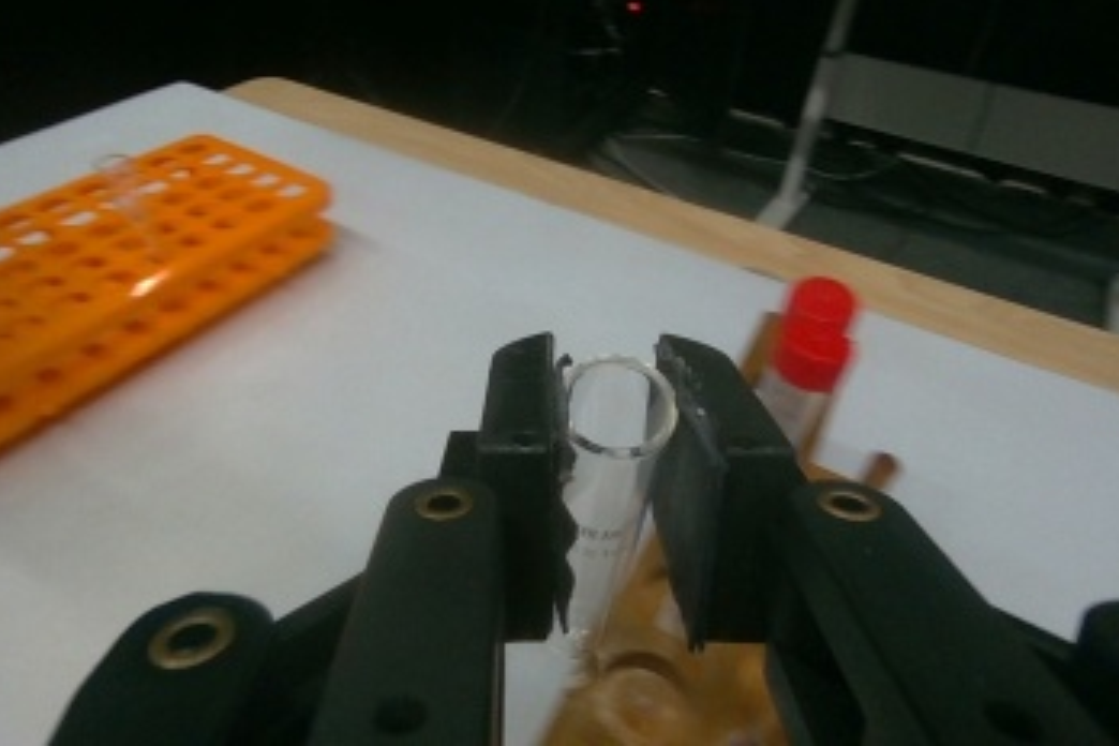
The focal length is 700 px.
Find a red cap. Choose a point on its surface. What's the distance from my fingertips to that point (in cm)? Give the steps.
Where the fingertips would meet: pixel (591, 400), depth ≈ 11.2 cm
Red cap: pixel (815, 352), depth ≈ 18.4 cm
Forward = object depth − fingertip depth = 18.4 − 11.2 = 7.2 cm
Right of the fingertips ≈ 6.5 cm
Down from the fingertips ≈ -0.9 cm
Straight-line distance = √(forward² + right² + down²) = √(7.2² + 6.5² + (-0.9)²) = 9.7 cm
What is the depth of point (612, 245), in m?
0.462
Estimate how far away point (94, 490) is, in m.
0.300
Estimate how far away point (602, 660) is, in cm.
16.7
